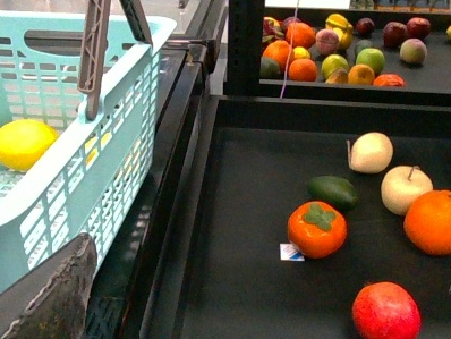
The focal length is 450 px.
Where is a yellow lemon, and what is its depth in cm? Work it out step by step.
Pixel: (23, 142)
Opposite edges: (2, 165), (39, 121)
Span in the image = sqrt((39 - 2)**2 + (165 - 121)**2) = 57 px
True span ~ 6.8 cm
Distance = focal length * true span / span in the image = 450 * 6.8 / 57 = 53.7 cm
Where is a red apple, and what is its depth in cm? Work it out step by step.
Pixel: (386, 315)
Opposite edges: (358, 330), (416, 301)
Span in the image = sqrt((416 - 358)**2 + (330 - 301)**2) = 65 px
True span ~ 7.7 cm
Distance = focal length * true span / span in the image = 450 * 7.7 / 65 = 53.3 cm
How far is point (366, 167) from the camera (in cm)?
85.9
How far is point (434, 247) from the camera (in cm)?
67.4
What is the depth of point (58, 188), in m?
0.29
